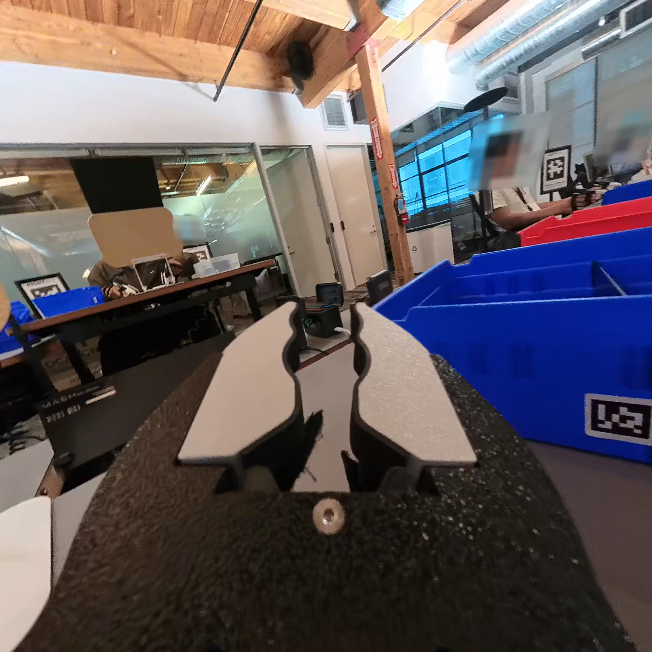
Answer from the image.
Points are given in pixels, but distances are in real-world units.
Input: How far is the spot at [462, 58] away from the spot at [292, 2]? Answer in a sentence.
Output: From the spot at [462, 58] to the spot at [292, 2] it is 268.9 centimetres.
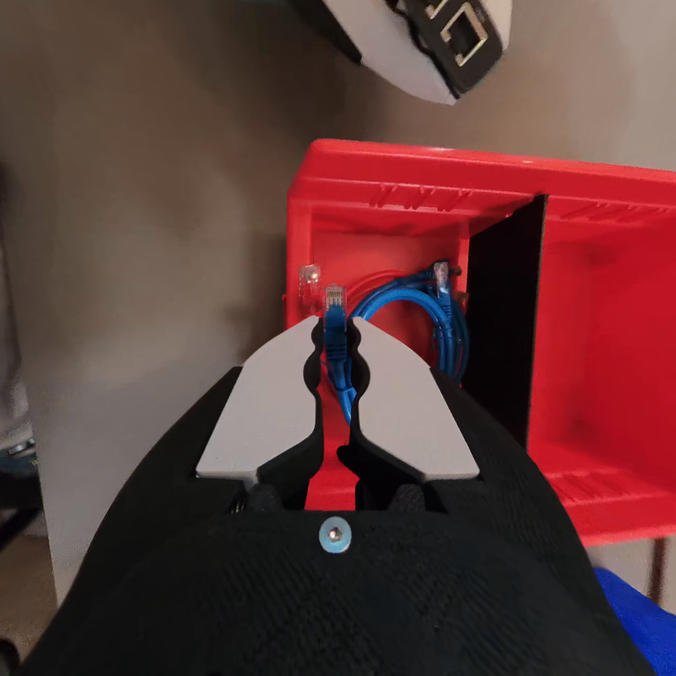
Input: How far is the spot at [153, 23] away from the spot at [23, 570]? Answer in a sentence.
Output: From the spot at [153, 23] to the spot at [23, 570] it is 156.3 centimetres.
